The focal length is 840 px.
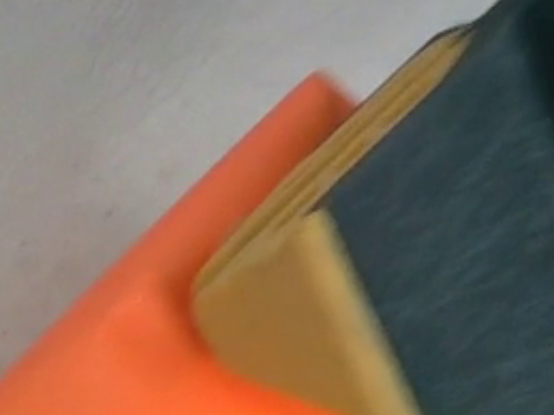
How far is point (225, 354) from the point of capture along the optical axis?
0.477ft

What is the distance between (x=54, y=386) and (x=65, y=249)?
165 mm

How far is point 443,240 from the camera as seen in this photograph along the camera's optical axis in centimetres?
11.9

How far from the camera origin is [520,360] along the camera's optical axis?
12.2cm

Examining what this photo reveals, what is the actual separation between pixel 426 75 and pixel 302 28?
0.247 m

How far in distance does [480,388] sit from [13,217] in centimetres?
21.8

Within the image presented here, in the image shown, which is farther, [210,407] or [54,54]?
[54,54]

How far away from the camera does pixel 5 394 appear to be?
144 millimetres

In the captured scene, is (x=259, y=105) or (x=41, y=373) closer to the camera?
(x=41, y=373)

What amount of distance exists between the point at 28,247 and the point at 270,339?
7.41 inches

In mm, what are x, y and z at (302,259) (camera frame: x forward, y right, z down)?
(121, 3, 7)

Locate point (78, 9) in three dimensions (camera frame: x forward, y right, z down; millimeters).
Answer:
(334, -82, -82)

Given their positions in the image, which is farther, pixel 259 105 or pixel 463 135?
pixel 259 105

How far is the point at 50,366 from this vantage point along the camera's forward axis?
0.478ft

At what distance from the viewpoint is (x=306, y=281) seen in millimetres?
123

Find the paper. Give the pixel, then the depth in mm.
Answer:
(163, 364), 152 mm

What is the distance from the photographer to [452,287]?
0.395 ft

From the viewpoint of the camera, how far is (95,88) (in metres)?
0.326
